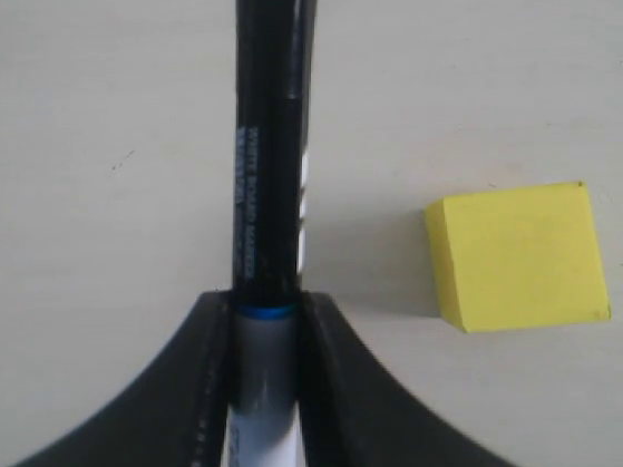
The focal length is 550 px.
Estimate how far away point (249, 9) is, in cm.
9.5
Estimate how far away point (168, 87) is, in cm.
34.7
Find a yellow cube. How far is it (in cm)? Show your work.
Pixel: (519, 256)
Edge pixels: (433, 269), (598, 249)
Size in the image = √((598 − 433)² + (269 − 249)²) = 166 px
Real size ≈ 7.6 cm
Depth = focal length × real size / size in the image = 550 × 7.6 / 166 = 25.2 cm
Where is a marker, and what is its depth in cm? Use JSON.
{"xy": [269, 168], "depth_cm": 10.0}
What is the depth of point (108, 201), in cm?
34.2
